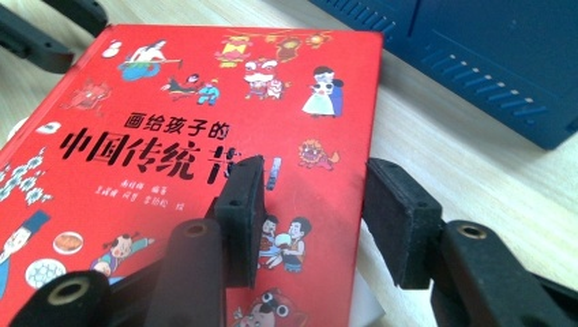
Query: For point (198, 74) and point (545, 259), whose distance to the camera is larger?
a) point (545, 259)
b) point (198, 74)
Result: b
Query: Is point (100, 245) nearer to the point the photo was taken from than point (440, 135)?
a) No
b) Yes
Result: b
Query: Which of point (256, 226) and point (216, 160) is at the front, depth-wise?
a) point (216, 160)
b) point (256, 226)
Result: b
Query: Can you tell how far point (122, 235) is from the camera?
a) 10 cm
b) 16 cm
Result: a
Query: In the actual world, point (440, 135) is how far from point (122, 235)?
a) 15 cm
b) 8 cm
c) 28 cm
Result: a
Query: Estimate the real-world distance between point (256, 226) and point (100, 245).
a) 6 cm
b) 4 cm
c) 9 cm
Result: a
